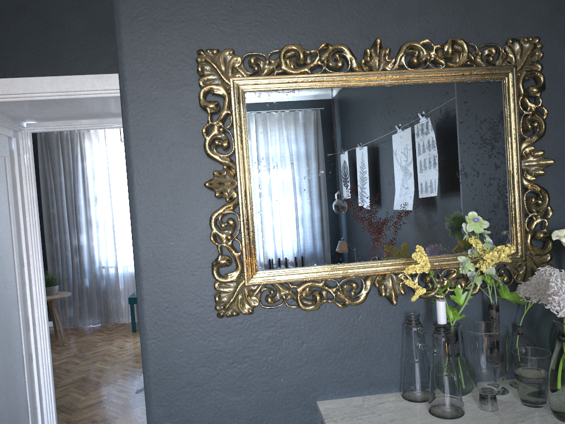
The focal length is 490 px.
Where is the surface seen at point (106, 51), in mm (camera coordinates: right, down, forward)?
(-893, -851, 2478)

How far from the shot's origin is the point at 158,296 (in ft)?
4.67

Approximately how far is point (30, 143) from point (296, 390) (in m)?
2.77

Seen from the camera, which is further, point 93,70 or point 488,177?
point 93,70

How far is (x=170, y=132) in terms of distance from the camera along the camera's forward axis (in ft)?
4.63

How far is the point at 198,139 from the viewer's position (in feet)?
4.66

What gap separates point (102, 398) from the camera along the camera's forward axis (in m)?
4.21

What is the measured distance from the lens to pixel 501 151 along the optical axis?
1.50 meters

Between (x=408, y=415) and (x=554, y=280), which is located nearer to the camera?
(x=554, y=280)

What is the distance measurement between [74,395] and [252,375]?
3.52m

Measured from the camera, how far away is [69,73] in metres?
2.46

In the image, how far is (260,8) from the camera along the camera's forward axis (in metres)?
1.43

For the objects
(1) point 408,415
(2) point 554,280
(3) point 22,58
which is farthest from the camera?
(3) point 22,58

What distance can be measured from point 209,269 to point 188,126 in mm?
420

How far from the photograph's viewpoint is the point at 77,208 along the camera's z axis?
22.5 ft

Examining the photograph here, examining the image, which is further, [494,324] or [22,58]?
[22,58]

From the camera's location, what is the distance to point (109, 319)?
6956 mm

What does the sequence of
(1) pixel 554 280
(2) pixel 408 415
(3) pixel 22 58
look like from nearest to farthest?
(1) pixel 554 280 → (2) pixel 408 415 → (3) pixel 22 58

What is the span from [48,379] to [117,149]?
415 centimetres

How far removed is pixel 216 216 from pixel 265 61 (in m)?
0.47

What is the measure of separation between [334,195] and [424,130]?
34 cm

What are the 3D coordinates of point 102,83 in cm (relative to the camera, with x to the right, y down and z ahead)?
(-90, -68, 244)

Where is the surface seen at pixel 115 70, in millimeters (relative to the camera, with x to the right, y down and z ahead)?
(-847, -758, 2484)
